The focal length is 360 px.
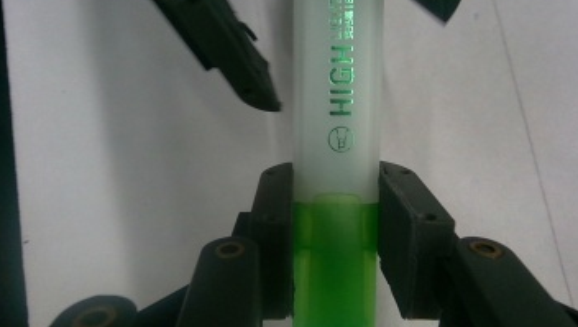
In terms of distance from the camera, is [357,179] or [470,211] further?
[470,211]

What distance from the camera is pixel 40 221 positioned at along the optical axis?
0.475 ft

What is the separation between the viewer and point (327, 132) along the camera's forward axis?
0.08 m

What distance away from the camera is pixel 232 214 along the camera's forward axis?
136 millimetres

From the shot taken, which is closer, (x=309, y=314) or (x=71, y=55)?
(x=309, y=314)

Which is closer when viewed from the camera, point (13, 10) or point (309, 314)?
point (309, 314)

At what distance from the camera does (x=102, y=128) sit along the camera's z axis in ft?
0.48

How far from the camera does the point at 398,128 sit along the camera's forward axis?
5.22 inches

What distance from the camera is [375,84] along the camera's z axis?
79 mm

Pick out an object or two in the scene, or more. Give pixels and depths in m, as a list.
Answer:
- green highlighter (334, 140): 0.079 m

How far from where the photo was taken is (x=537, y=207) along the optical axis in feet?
0.41

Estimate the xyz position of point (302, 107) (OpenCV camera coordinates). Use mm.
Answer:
(3, -13, 81)

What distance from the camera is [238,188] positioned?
0.14m

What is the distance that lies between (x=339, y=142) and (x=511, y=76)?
9.4cm

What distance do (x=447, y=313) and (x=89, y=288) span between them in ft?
0.43

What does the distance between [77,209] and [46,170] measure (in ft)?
0.07

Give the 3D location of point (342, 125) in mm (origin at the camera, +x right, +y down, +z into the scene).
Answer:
(12, -8, 79)

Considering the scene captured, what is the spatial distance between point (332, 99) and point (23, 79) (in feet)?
0.47
